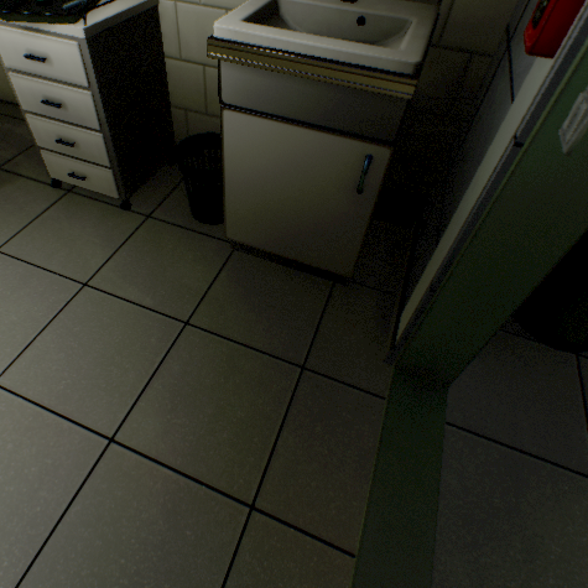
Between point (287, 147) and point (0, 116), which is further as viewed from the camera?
point (0, 116)

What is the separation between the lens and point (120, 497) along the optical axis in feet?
3.92

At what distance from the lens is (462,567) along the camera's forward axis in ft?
4.00

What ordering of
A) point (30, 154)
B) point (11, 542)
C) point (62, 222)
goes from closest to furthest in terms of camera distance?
point (11, 542)
point (62, 222)
point (30, 154)

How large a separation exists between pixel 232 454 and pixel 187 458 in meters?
0.14

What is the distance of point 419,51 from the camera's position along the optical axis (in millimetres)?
1061

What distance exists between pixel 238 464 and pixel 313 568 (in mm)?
343

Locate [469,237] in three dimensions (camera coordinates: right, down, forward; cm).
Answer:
(44, -15, 105)

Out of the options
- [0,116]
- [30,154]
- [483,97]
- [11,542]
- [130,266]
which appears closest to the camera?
[11,542]

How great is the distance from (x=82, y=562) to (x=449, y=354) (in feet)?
4.12

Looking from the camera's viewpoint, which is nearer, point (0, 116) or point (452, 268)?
point (452, 268)

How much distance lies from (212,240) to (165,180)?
0.57 meters

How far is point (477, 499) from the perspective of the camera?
1.34m

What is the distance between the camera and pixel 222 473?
1276 millimetres

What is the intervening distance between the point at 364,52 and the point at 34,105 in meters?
1.48

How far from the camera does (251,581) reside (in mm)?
1125

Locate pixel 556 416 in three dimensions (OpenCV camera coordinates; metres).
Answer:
(0.93, 0.43, 1.55)

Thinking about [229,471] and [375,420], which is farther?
[375,420]

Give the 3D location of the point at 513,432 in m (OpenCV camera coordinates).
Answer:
(0.75, 0.47, 1.49)

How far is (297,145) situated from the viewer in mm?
1318

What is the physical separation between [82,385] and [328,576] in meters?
0.99

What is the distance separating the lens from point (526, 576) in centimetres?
123

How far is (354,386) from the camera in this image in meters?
1.52
